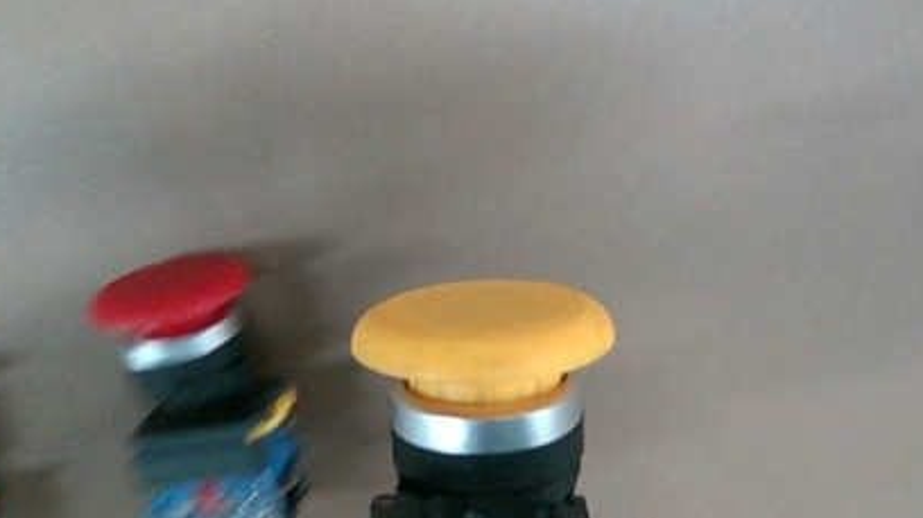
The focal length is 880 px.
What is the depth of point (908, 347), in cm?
25.7
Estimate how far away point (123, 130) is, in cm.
23.3
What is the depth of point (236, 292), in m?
0.226
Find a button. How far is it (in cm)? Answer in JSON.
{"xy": [471, 342], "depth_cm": 12.6}
